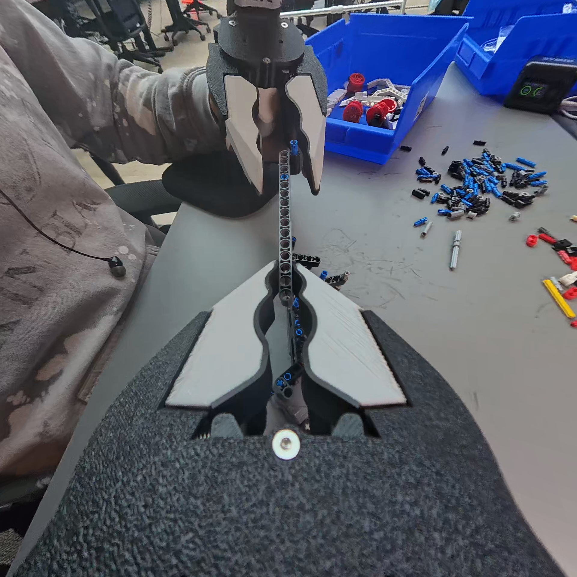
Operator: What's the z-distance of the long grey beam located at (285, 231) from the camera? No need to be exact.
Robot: approximately 15 cm
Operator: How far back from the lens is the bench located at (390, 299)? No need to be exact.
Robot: approximately 24 cm
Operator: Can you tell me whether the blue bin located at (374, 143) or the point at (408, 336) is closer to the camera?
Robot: the point at (408, 336)
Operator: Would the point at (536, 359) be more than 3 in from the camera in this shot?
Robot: yes
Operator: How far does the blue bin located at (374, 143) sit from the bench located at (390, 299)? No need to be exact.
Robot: approximately 23 cm
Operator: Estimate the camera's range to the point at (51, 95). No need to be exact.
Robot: approximately 29 cm
